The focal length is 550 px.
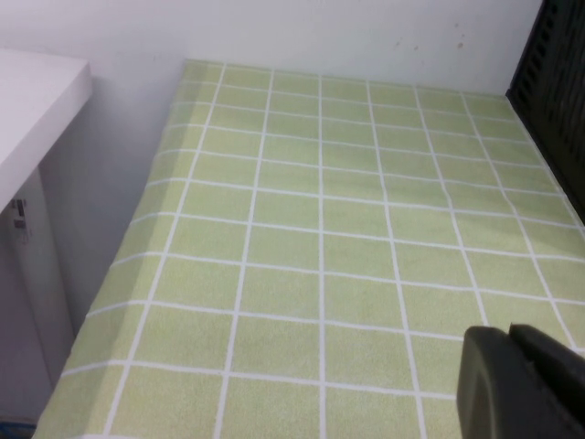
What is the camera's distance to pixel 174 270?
0.34 metres

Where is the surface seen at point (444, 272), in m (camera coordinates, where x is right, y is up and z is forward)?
(0.098, -0.031, 0.363)

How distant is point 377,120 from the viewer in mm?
526

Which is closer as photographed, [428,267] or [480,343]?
[480,343]

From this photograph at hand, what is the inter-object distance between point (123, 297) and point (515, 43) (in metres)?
0.47

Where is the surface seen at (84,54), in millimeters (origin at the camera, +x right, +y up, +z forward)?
(-220, 178, 588)

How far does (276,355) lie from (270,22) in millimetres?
385

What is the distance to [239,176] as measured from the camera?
0.42 meters

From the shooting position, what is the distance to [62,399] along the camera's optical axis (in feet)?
0.87

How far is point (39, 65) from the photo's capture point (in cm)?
55.7

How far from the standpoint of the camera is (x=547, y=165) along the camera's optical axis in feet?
1.62

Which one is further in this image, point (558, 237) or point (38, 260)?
point (38, 260)

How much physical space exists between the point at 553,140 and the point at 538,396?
0.47m

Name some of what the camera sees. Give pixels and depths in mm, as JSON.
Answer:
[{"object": "white ledge", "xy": [37, 110], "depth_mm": 489}, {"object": "holder", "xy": [554, 64], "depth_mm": 510}]

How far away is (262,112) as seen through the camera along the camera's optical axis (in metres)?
0.51

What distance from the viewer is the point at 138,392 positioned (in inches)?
10.42

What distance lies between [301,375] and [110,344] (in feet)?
0.33

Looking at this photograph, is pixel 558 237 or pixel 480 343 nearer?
pixel 480 343
